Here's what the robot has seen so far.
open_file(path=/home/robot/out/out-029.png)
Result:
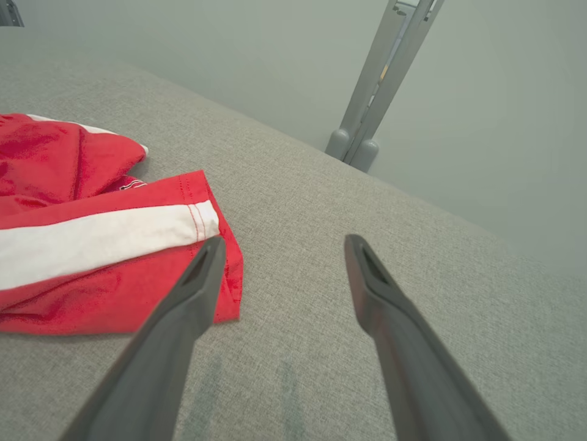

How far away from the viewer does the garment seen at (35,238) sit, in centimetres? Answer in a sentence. The depth is 16.4 centimeters.
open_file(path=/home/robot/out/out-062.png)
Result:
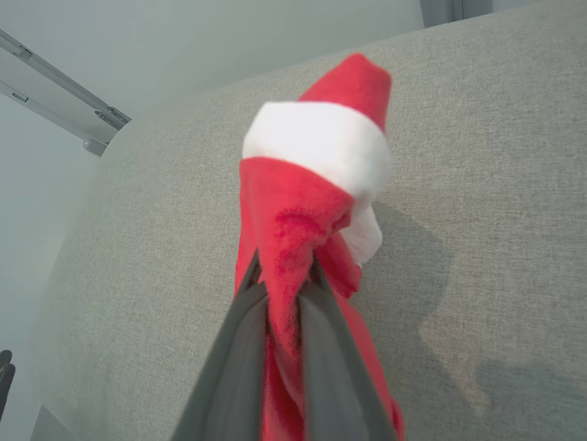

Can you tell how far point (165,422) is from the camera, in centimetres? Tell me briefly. 26.0 centimeters.
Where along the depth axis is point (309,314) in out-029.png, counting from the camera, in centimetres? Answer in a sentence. It's roughly 22.5 centimeters from the lens.
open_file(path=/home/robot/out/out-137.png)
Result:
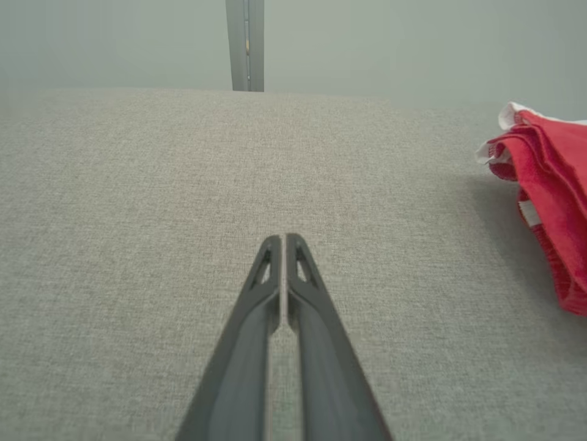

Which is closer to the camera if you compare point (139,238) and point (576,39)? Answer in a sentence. Point (139,238) sits closer.
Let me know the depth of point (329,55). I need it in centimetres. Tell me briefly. About 63.7 centimeters.
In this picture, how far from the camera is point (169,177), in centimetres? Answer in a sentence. I'd estimate 22.8 centimeters.
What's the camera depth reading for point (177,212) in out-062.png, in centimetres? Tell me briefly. Around 34.6 centimeters.
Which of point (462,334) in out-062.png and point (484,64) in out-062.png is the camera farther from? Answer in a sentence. Point (484,64) in out-062.png is the more distant one.
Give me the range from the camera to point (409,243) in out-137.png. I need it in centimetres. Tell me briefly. Depth: 19.5 centimeters.
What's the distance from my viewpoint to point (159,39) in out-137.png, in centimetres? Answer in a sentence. It's about 60.1 centimeters away.
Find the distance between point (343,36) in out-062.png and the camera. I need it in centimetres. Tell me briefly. Approximately 58.8 centimeters.
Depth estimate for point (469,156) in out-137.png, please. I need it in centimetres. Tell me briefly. Estimated at 27.9 centimeters.
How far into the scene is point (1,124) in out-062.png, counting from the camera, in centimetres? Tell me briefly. 73.9 centimeters.
